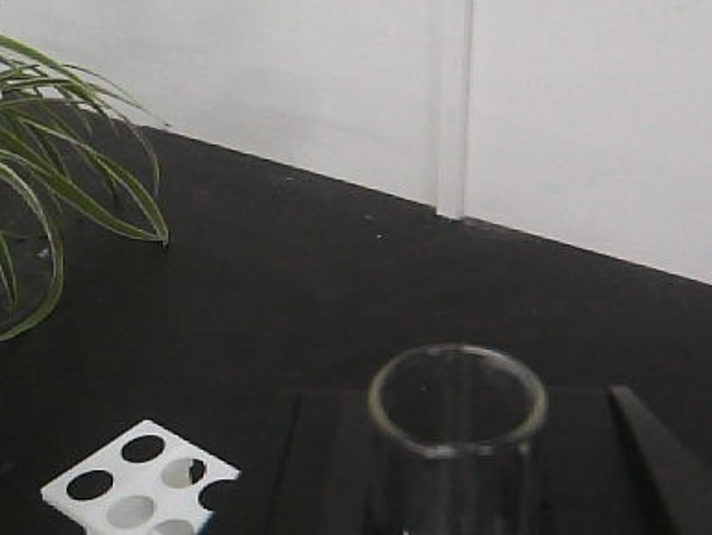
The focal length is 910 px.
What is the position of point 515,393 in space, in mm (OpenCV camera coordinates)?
(18, 15, 106)

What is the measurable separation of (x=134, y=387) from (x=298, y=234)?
0.26 meters

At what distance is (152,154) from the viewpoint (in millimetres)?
1078

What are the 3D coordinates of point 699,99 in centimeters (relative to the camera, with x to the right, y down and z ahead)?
(29.4, -14.4, 75.3)

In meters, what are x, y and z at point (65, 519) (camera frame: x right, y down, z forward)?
(-0.180, 0.157, 0.609)

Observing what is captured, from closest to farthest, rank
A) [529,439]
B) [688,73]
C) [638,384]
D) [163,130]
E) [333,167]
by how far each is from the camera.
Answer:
[529,439]
[638,384]
[688,73]
[333,167]
[163,130]

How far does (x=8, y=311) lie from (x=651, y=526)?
2.605ft

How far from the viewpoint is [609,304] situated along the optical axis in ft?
2.62

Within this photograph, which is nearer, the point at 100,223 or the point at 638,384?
the point at 638,384

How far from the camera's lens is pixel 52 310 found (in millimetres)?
813

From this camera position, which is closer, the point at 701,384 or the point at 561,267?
the point at 701,384

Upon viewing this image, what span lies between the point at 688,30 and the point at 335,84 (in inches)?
14.99

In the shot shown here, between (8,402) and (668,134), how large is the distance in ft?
1.89

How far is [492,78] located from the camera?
0.86 m

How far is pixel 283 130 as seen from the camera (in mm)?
1038

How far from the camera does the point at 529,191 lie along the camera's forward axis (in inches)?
35.08

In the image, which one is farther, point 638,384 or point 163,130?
point 163,130

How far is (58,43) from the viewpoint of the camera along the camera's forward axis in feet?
3.89

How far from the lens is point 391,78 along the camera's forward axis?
0.93 m

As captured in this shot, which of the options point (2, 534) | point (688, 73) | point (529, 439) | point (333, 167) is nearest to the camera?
point (529, 439)

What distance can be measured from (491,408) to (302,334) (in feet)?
2.21

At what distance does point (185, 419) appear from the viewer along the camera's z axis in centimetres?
68.6

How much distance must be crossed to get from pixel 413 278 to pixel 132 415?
278 mm
